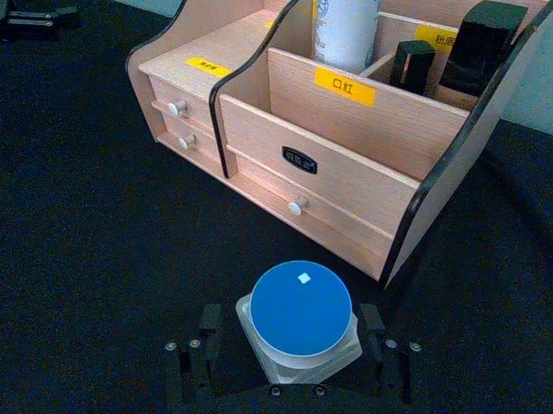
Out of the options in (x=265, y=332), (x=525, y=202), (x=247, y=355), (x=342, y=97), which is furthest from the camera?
(x=525, y=202)

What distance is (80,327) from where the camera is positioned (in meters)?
0.235

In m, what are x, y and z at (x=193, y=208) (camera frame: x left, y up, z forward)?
(0.071, -0.001, 0.302)

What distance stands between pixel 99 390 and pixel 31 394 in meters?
0.042

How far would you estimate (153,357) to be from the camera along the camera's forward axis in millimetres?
219

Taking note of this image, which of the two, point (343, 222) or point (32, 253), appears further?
point (32, 253)

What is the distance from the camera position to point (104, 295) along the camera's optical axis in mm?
251

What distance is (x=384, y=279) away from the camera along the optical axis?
9.02 inches

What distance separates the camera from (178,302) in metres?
0.244

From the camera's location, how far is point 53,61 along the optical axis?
1.700ft

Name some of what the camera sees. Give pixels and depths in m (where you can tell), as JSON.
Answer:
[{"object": "round blue lid", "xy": [301, 309], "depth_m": 0.176}, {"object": "white capped bottle", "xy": [346, 29], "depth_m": 0.234}, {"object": "tiered storage box", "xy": [346, 147]}]

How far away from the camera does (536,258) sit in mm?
249

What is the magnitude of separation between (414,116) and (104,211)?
267 mm

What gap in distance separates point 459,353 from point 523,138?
0.247 m

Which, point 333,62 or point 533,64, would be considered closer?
point 333,62

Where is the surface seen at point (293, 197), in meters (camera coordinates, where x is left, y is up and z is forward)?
(-0.015, 0.008, 0.278)

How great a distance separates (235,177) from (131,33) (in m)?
0.428

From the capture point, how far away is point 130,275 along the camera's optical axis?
0.854ft
